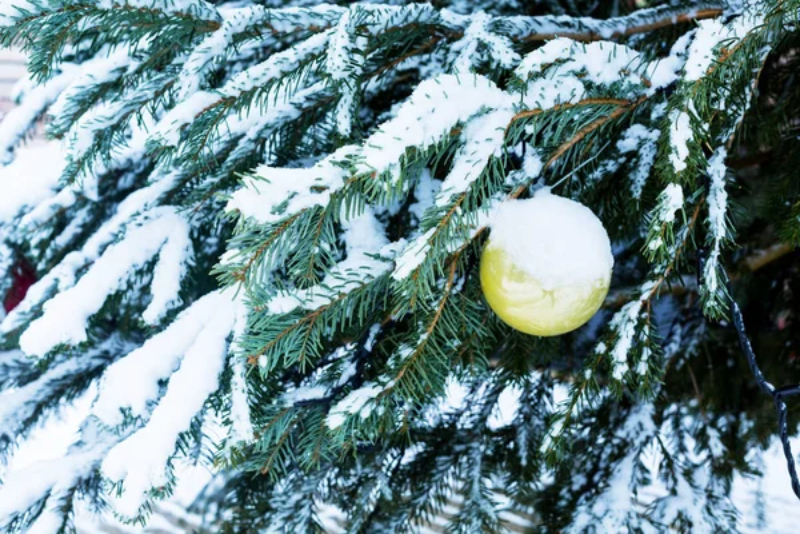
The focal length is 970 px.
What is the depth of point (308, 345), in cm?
60.6
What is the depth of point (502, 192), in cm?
58.0
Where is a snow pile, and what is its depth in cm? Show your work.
Pixel: (552, 239)
Edges: (492, 214), (612, 266)
Apparent size = sqrt((612 - 492)^2 + (266 - 214)^2) = 131 px
Physical size: about 7.6 cm
Distance = focal length * physical size / apparent size = 970 * 7.6 / 131 = 56.3 cm
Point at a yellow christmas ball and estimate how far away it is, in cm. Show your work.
Pixel: (546, 264)
Edges: (546, 188), (546, 335)
Apparent size = 335 - 188 = 147 px
Physical size: about 8.5 cm
Distance = focal length * physical size / apparent size = 970 * 8.5 / 147 = 56.1 cm
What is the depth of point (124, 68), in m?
0.711
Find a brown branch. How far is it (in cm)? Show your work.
Pixel: (628, 30)
Edges: (522, 40), (722, 14)
Apparent size = sqrt((722 - 522)^2 + (40 - 14)^2) = 202 px
Physical size: about 15.4 cm
Distance = focal length * physical size / apparent size = 970 * 15.4 / 202 = 74.0 cm
